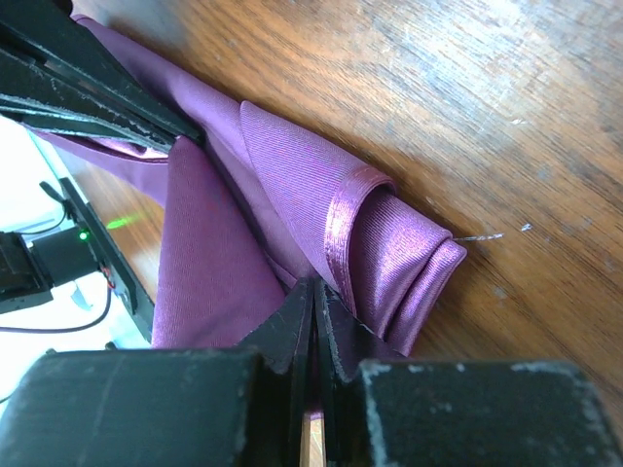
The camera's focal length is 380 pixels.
Can you estimate how far the surface at (353, 125) is from the rolled hem at (339, 228)? Use millimeters. 32
Can you tell how far the surface at (248, 91) is from the camera? Use millimeters. 142
What's the camera depth reading for the rolled hem at (339, 228)? Use millimeters. 102
hey which is further back, the surface at (591, 192) or the surface at (353, 125) surface at (353, 125)
is the surface at (193, 289) further away than 70mm from cam
True or false? True.
How far away from the viewer does the surface at (237, 36) sit? Use millimeters. 134
Estimate the camera's range to the surface at (257, 132). Use millimeters. 127
What is the distance between the camera and the surface at (322, 334)? Use millimeters. 90
